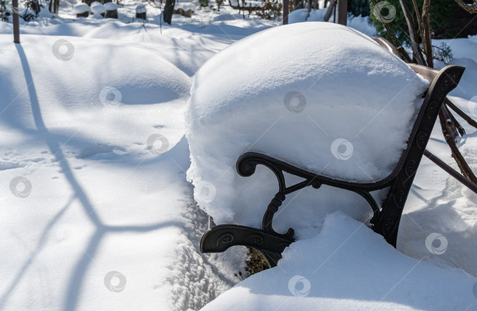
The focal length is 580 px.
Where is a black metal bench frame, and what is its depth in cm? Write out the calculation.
Location: (381, 212)
Opposite edges: (202, 252), (464, 68)
Span in the image = sqrt((464 - 202)^2 + (252 - 68)^2) = 320 px
Actual span: about 74.0 cm
Depth = focal length * actual span / span in the image = 580 * 74.0 / 320 = 134.1 cm
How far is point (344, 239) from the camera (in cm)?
129.8
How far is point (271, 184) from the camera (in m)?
1.373
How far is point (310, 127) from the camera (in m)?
1.317
